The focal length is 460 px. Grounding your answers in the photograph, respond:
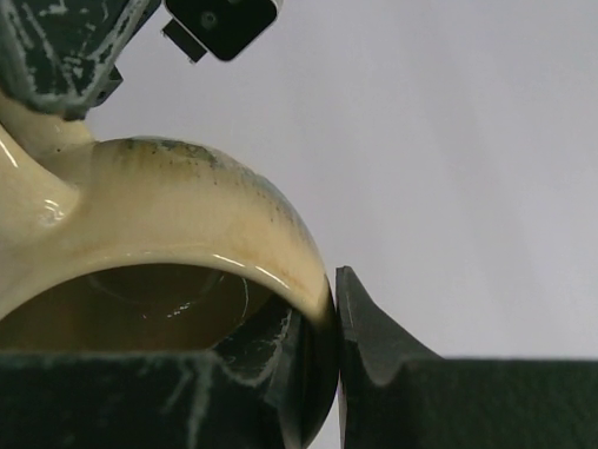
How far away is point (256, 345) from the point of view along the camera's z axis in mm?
85

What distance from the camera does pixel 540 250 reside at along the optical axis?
0.487 meters

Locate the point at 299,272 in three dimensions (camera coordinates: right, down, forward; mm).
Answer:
(0, 12, 110)

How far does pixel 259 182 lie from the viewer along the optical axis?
0.121m

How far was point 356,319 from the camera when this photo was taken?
0.098 m

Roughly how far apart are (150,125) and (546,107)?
1.715 ft

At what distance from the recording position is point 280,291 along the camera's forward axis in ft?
0.345

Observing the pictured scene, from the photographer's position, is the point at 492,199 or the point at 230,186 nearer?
the point at 230,186

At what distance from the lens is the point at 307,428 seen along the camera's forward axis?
0.385 feet

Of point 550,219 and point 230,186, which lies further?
point 550,219

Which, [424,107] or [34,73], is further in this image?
[424,107]

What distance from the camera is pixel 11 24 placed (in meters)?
0.089

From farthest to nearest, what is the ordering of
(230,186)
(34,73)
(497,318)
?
(497,318), (230,186), (34,73)

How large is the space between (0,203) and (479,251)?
490 millimetres

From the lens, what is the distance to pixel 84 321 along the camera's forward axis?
150 mm

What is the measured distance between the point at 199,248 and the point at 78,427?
63mm

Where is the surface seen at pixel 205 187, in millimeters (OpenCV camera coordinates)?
(-21, -8, 106)

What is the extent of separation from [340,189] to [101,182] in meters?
0.472

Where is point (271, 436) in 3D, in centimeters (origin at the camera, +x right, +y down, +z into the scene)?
(-0.4, 2.9, 6.3)

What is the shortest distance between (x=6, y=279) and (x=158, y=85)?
63.5 centimetres

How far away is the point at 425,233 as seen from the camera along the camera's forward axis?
0.523 m

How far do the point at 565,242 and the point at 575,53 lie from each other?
0.234 m

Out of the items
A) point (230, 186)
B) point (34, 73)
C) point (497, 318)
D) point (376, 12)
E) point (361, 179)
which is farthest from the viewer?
point (376, 12)
